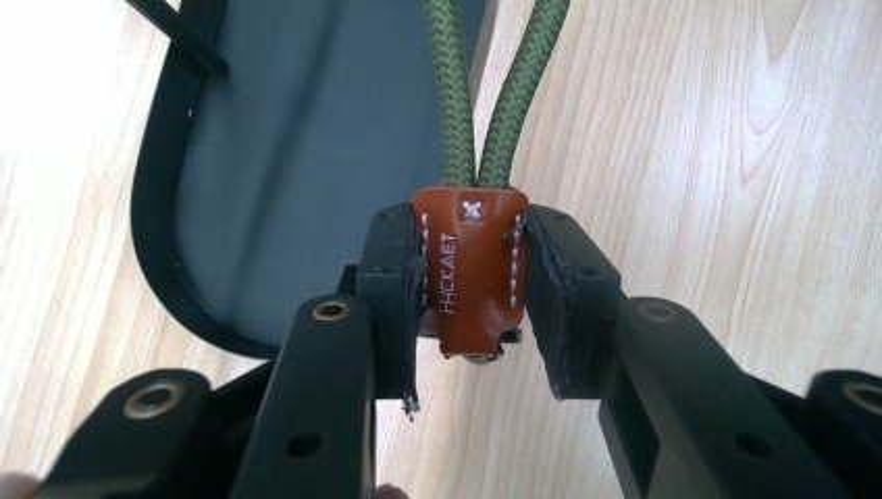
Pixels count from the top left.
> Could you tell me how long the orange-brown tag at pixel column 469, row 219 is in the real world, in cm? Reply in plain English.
In real life, the orange-brown tag at pixel column 469, row 219 is about 3.5 centimetres long.
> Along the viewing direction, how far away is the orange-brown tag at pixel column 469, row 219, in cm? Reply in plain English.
In camera coordinates, the orange-brown tag at pixel column 469, row 219 has a depth of 9.4 centimetres.
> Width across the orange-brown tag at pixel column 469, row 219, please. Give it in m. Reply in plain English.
In reality, the orange-brown tag at pixel column 469, row 219 is 0.021 metres wide.
